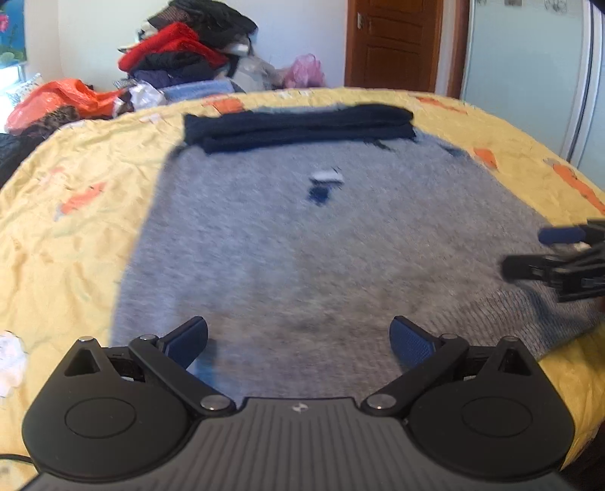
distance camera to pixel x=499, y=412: 4.5 centimetres
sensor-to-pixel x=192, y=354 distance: 11.5 centimetres
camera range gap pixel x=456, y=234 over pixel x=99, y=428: 17.6 centimetres
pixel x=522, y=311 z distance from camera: 14.1 centimetres
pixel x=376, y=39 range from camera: 181.2 centimetres
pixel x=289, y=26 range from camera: 173.5 centimetres
